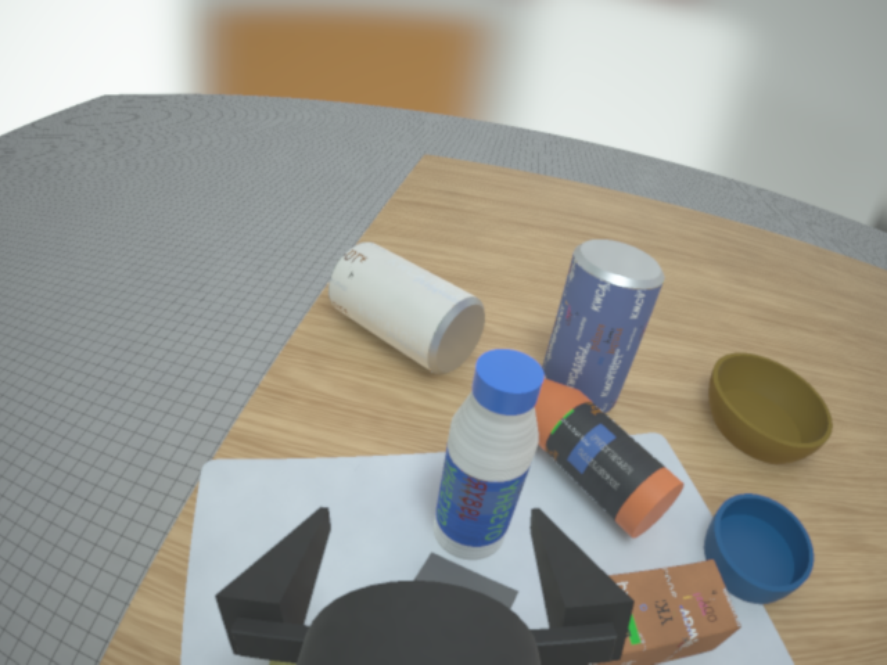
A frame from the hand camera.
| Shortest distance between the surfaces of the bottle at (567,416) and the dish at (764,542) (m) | 0.03 m |
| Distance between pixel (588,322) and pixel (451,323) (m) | 0.10 m |
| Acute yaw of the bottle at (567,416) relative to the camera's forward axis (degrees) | 38° |
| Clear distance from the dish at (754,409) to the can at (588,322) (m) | 0.08 m |
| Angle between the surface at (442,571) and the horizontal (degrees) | 0° |
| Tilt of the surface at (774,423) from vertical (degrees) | 90° |
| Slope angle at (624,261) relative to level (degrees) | 0° |
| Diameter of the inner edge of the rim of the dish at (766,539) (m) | 0.07 m |
